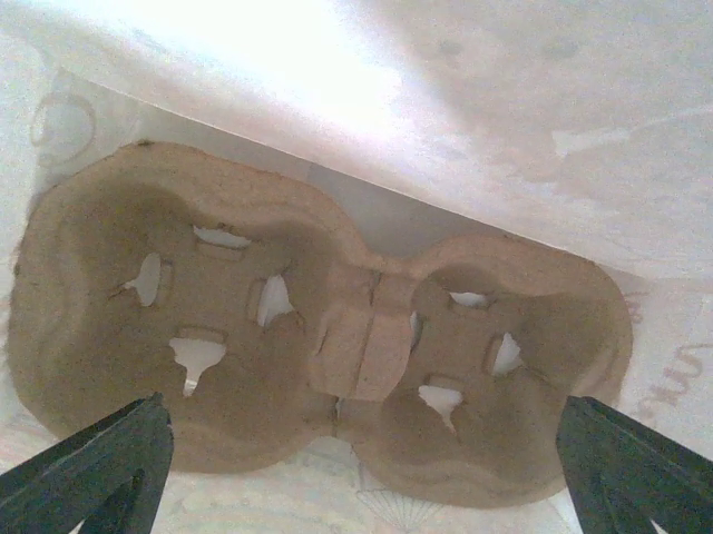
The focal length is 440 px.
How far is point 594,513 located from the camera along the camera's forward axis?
0.080 m

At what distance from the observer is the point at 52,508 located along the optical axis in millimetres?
60

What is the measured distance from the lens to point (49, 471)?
6.4cm

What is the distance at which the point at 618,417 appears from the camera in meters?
0.078

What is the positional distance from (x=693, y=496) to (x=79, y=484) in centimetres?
8.8

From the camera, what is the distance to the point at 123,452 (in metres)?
0.077

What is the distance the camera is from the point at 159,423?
90 millimetres

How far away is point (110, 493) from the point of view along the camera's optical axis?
0.074 meters

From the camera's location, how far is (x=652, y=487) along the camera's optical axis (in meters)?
0.064

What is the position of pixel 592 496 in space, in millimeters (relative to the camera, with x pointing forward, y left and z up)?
(82, -45, -43)

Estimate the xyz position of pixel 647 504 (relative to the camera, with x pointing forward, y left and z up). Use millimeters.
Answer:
(66, -45, -36)

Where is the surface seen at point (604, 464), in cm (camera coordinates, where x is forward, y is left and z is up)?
(7.7, -4.5, -3.5)

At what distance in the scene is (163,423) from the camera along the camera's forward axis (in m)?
0.092
